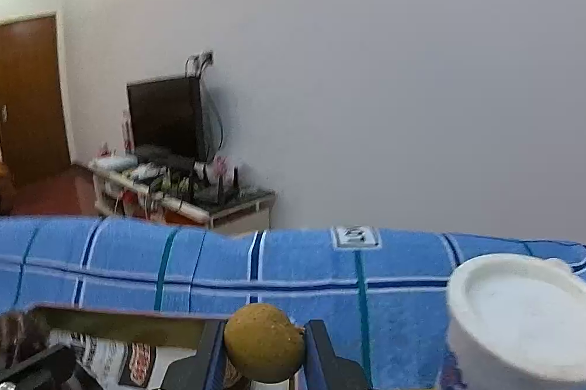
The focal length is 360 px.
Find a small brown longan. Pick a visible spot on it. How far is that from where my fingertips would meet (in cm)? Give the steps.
Where the fingertips would meet: pixel (264, 337), depth ≈ 12.9 cm
Small brown longan: pixel (264, 343), depth ≈ 10.8 cm
Forward = object depth - fingertip depth = 10.8 - 12.9 = -2.1 cm
Right of the fingertips ≈ 0.0 cm
Down from the fingertips ≈ -0.4 cm
Total distance = √(forward² + right² + down²) = √((-2.1)² + 0.0² + (-0.4)²) = 2.1 cm
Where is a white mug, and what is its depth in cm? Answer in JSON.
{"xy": [532, 337], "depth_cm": 12.2}
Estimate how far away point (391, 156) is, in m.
1.14
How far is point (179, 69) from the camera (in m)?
1.86
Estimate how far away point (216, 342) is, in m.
0.11
